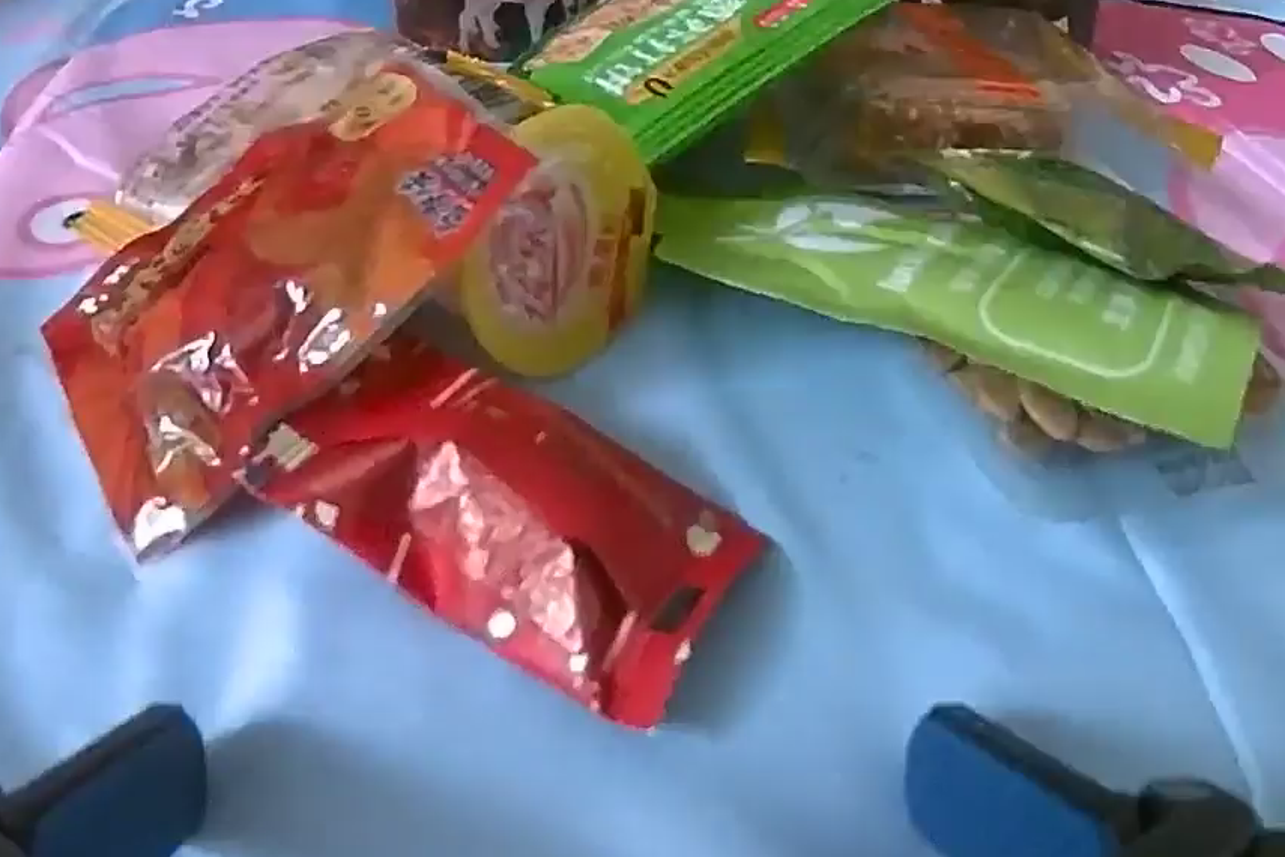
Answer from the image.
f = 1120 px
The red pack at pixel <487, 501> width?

0.036 m, roughly.

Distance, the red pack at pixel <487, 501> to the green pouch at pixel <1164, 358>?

Approximately 0.114 m.

